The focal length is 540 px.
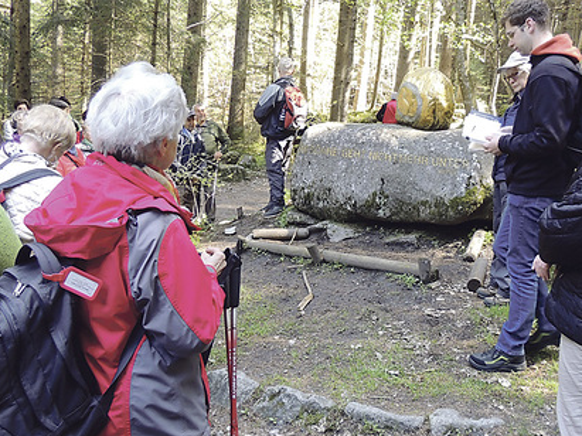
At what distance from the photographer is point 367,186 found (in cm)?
734

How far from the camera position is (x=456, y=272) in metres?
6.01

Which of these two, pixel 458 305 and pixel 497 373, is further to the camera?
pixel 458 305

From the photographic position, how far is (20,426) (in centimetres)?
168

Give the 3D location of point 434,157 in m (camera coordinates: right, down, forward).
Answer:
(1.88, -0.79, 6.89)

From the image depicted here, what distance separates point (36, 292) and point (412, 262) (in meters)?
5.03

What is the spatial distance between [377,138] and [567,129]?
14.1 ft

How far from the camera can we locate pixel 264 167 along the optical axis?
605 inches

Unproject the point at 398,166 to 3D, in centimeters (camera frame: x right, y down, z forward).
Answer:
(146, -70, 714)

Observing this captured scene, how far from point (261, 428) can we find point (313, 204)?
15.1 ft

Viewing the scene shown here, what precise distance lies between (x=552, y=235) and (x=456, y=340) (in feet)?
8.58

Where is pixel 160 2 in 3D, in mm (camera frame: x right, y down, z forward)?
(-3134, -5244, 13418)

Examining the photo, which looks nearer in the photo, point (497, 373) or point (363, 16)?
point (497, 373)

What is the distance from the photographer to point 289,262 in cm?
701

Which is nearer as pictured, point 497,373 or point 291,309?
point 497,373

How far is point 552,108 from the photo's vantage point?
3.14 metres

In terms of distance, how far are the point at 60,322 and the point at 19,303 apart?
0.42 ft

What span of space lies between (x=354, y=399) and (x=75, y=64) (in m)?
17.7

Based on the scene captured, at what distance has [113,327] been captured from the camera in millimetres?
1754

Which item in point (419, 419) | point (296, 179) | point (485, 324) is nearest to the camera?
point (419, 419)

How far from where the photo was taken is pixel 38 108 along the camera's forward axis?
127 inches

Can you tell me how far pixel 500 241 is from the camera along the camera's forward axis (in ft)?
15.9

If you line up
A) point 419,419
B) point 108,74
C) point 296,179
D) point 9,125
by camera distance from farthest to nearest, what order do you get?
point 108,74 > point 296,179 > point 9,125 > point 419,419
